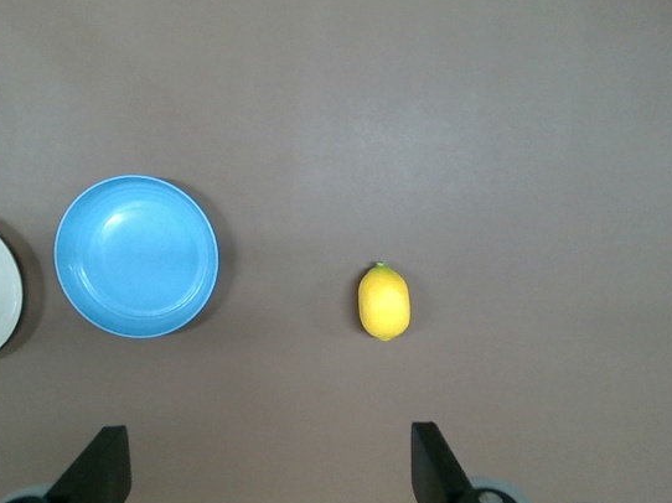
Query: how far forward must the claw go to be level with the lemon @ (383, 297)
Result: Approx. 37.5 centimeters.
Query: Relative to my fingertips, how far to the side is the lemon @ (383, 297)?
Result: 10.5 centimeters to the right to line up with the lemon @ (383, 297).
